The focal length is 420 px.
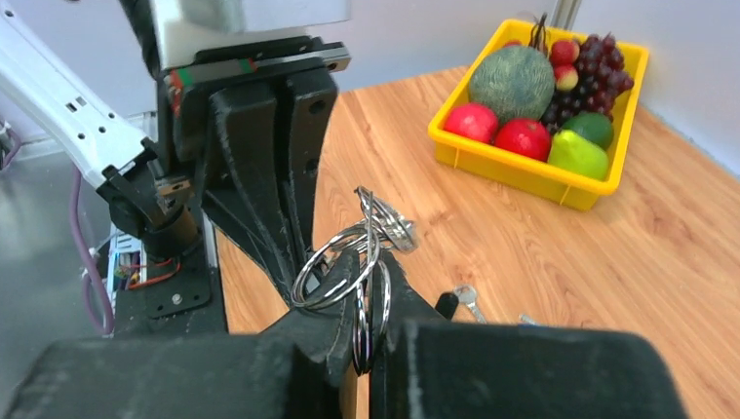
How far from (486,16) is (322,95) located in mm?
737

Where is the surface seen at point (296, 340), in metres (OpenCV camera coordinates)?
(-0.012, 0.022, 0.070)

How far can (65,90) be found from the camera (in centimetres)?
38.0

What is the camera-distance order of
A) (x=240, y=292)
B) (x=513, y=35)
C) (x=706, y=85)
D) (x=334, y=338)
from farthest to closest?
(x=513, y=35)
(x=706, y=85)
(x=240, y=292)
(x=334, y=338)

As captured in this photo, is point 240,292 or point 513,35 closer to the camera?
point 240,292

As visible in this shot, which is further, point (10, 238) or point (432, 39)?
point (432, 39)

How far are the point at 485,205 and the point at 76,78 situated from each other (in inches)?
18.97

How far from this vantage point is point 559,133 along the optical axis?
1.715 ft

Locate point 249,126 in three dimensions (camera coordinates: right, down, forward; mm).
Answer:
(-46, -31, 157)

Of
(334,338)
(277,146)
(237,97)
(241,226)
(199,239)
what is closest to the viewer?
(334,338)

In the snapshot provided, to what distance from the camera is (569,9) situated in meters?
0.819

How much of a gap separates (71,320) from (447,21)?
0.735 m

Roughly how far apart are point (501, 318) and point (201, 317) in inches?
13.10

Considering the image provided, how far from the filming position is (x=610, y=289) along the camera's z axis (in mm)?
480

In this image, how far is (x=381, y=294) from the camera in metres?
0.099

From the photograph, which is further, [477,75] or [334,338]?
[477,75]

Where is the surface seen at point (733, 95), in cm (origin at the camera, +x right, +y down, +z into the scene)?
(51.5, -16.1, 59.3)

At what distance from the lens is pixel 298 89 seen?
6.37 inches

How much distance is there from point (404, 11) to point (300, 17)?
0.677 m

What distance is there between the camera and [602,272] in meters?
0.494

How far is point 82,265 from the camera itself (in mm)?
508

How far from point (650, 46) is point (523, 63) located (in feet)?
0.950

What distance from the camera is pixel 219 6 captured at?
0.109 metres
